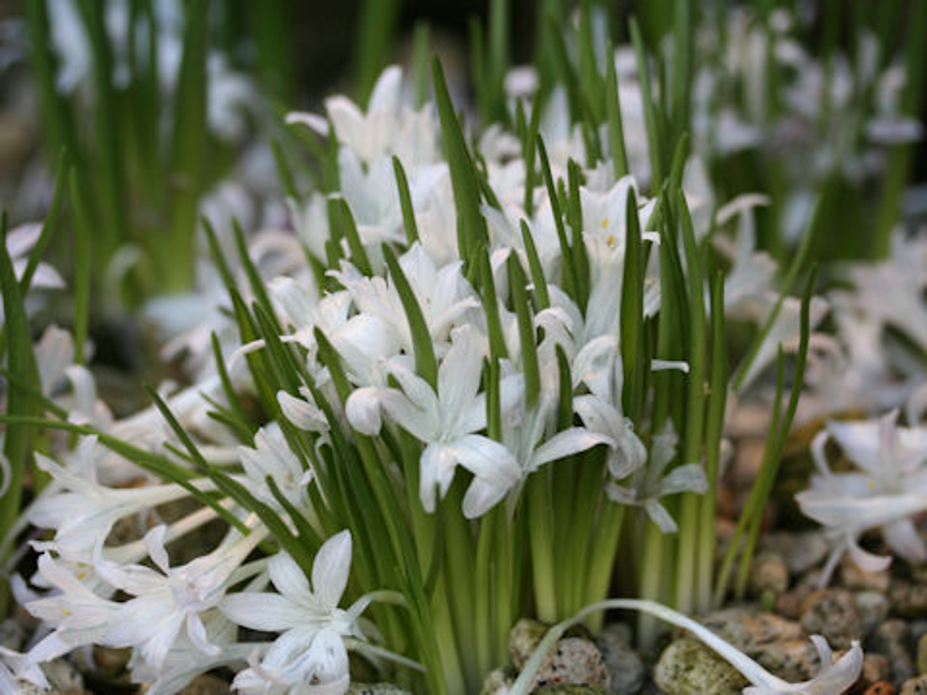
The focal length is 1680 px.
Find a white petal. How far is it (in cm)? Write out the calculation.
Pixel: (460, 373)
Endpoints: (449, 425), (472, 327)
Size in pixels = sqrt((472 - 449)**2 + (425 - 327)**2) = 101 px
Physical size ~ 1.4 cm
Depth = focal length * physical size / size in pixels = 1680 * 1.4 / 101 = 23.3 cm
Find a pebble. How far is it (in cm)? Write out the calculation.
Pixel: (752, 628)
Endpoints: (703, 622), (804, 634)
Size in pixels = sqrt((804 - 703)**2 + (634 - 622)**2) = 102 px
Physical size ~ 1.6 cm
Depth = focal length * physical size / size in pixels = 1680 * 1.6 / 102 = 26.4 cm
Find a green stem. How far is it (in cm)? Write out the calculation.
Pixel: (541, 545)
Endpoints: (537, 473), (549, 622)
Size in pixels = sqrt((549 - 537)**2 + (622 - 473)**2) = 149 px
Physical size ~ 2.3 cm
Depth = focal length * physical size / size in pixels = 1680 * 2.3 / 149 = 25.9 cm
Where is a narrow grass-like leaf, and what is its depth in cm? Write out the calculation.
Pixel: (711, 437)
Endpoints: (703, 611), (719, 271)
Size in pixels = sqrt((719 - 703)**2 + (611 - 271)**2) = 340 px
Physical size ~ 5.3 cm
Depth = focal length * physical size / size in pixels = 1680 * 5.3 / 340 = 26.2 cm
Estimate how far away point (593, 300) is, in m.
0.258
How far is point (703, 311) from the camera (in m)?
0.256
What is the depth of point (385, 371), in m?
0.242
